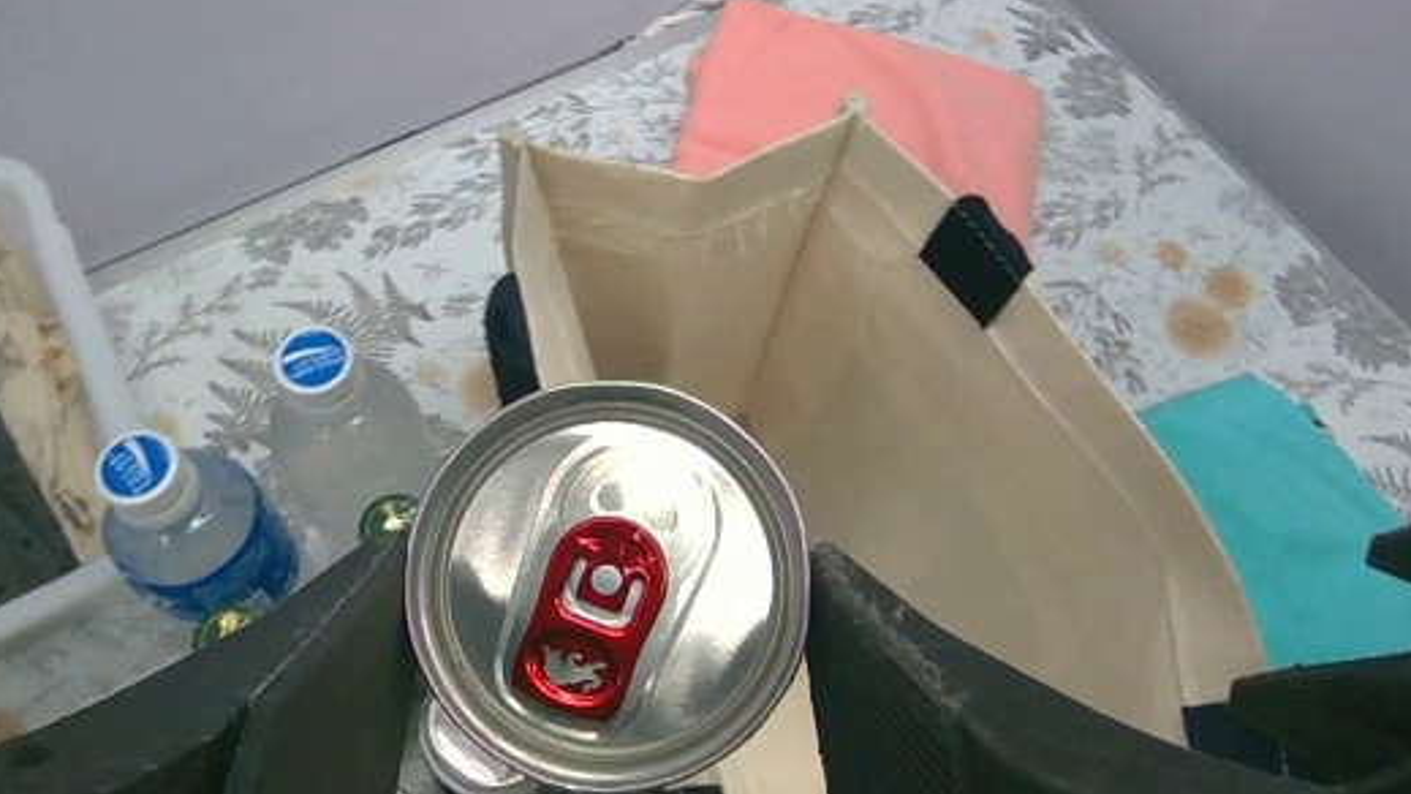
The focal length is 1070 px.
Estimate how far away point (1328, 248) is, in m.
0.713
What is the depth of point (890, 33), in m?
0.759
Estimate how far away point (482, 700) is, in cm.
13.1
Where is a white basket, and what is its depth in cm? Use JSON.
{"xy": [4, 186], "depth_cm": 55.9}
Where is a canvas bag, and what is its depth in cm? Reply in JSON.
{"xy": [814, 289], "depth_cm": 46.6}
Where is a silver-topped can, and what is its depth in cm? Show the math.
Location: (610, 580)
Opposite edges: (606, 384), (606, 789)
Span in the image = 789 − 384 = 405 px
Actual span ≈ 5.0 cm
Distance from the camera = focal length × actual span ÷ span in the image = 1070 × 5.0 ÷ 405 = 13.2 cm
